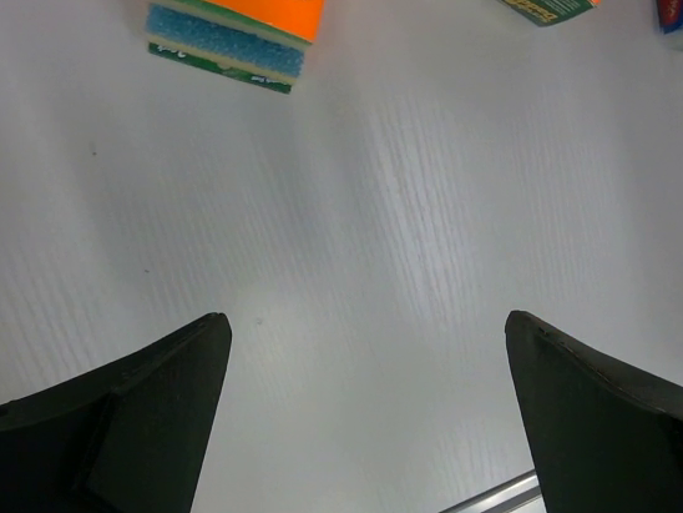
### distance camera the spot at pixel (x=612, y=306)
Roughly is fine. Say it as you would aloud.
thirty-two centimetres

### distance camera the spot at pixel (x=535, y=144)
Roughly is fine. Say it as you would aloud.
twenty-nine centimetres

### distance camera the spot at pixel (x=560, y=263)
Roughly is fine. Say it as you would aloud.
thirty-one centimetres

